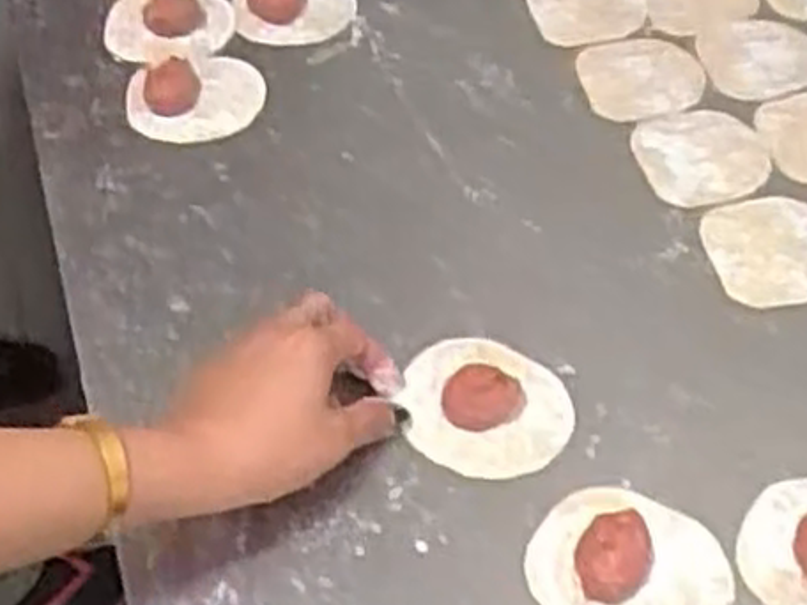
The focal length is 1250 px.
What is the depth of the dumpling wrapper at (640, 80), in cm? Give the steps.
Edge pixels: (582, 90), (702, 68)
Physical size: about 7.9 cm
Size in the image = sqrt((702 - 582)^2 + (90 - 68)^2) = 122 px
Distance = focal length * physical size / size in the image = 1250 * 7.9 / 122 = 80.9 cm
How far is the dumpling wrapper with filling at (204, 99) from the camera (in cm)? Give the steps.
Edge pixels: (125, 103), (266, 98)
Physical size: about 8.9 cm
Size in the image = sqrt((266 - 125)^2 + (103 - 98)^2) = 141 px
Distance = focal length * physical size / size in the image = 1250 * 8.9 / 141 = 78.9 cm
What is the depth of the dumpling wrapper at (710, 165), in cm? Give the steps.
Edge pixels: (635, 159), (771, 159)
Physical size: about 8.2 cm
Size in the image = 771 - 635 = 136 px
Distance = focal length * physical size / size in the image = 1250 * 8.2 / 136 = 75.4 cm
